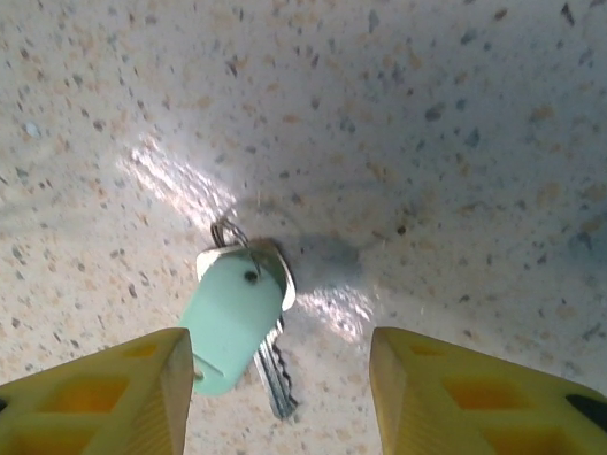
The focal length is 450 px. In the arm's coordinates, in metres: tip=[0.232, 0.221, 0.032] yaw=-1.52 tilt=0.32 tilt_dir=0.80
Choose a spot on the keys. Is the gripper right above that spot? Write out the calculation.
Keys: pixel (238, 326)
Going straight down, the gripper lands at: (300, 299)
Error right in the picture ≈ -0.015 m
Error up in the picture ≈ -0.007 m
Picture right, in the arm's axes = (cos(yaw), sin(yaw)) = (cos(-1.52), sin(-1.52)) = (0.051, -0.999)
Picture up, in the arm's axes = (-sin(yaw), cos(yaw)) = (0.999, 0.051)
Move = error right × picture right + error up × picture up = -0.015 × (0.051, -0.999) + (-0.007) × (0.999, 0.051) = (-0.008, 0.015) m
Goal = tip + move = (0.232, 0.221) + (-0.008, 0.015) = (0.224, 0.236) m
Distance to move = √((-0.008)² + 0.015²) = 0.017 m
Lined up (within 0.02 m)? 0.017 < 0.02, so yes
